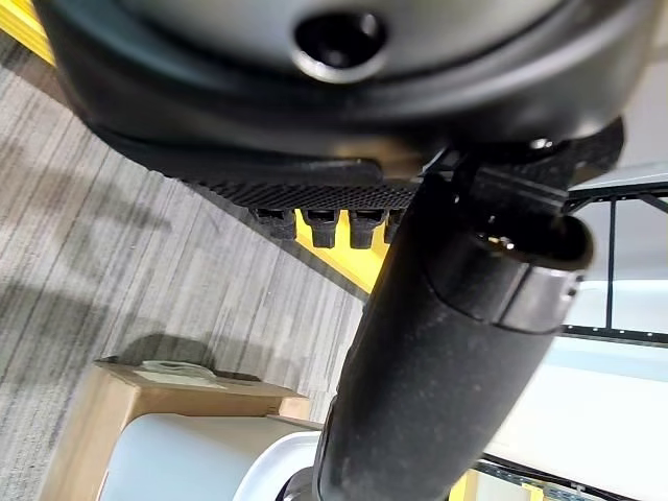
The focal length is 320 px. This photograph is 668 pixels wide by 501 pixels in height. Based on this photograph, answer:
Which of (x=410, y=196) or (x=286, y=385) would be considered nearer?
(x=410, y=196)

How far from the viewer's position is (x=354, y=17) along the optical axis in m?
0.043

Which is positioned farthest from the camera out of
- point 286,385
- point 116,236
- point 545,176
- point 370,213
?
point 286,385

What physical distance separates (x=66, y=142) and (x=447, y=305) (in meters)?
0.686

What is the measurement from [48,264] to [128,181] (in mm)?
191

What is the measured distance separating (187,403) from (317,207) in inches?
20.91

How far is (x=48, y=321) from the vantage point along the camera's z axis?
503 millimetres

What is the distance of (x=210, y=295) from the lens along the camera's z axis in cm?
73.3

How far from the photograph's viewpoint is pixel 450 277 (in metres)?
0.074

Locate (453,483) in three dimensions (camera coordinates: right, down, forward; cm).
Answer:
(3.3, 6.9, 9.9)

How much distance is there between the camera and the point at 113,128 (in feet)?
0.200

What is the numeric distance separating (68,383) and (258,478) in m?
0.458

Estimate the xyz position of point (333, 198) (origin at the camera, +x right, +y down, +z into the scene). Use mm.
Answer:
(-5, -22, 103)

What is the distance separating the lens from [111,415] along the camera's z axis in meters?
0.485

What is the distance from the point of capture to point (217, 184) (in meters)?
0.084

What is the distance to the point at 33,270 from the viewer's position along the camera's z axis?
48.7 centimetres

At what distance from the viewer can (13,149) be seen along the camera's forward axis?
0.460m

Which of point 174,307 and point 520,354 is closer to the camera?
point 520,354

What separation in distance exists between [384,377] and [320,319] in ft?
3.266

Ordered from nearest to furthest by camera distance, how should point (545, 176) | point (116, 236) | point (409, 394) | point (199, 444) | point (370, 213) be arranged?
point (545, 176) < point (409, 394) < point (370, 213) < point (199, 444) < point (116, 236)

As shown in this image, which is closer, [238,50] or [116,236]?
[238,50]

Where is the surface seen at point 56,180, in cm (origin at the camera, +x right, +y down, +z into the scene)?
(-47.3, -13.6, 50.4)

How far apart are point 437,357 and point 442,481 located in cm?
4.6
